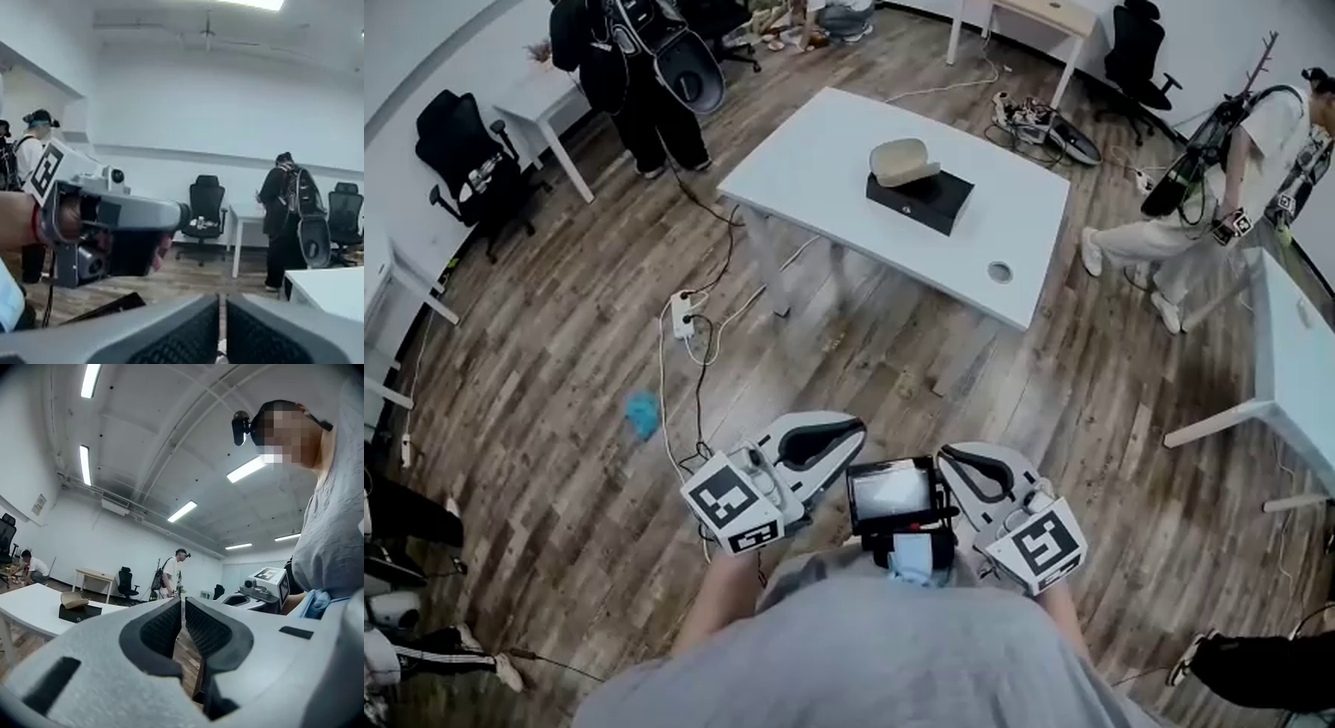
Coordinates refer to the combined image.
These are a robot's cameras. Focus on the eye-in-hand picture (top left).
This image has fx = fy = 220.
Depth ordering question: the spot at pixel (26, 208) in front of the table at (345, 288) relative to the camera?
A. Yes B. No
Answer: A
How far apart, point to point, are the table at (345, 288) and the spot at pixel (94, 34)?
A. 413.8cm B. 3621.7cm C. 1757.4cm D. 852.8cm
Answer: A
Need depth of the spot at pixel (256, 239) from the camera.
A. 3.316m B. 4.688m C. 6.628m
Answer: A
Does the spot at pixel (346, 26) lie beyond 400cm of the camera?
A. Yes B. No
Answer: B
